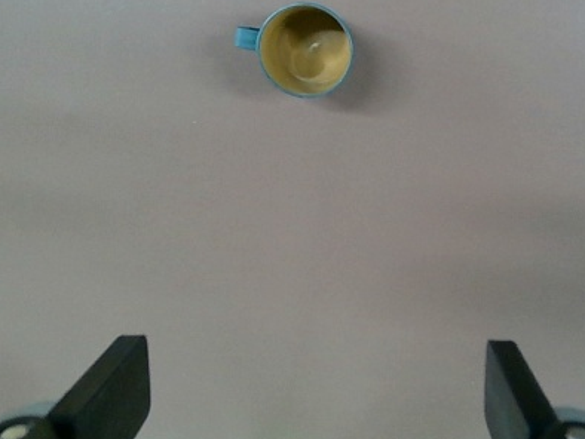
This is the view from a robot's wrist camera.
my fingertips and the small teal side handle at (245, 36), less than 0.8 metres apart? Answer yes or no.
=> Yes.
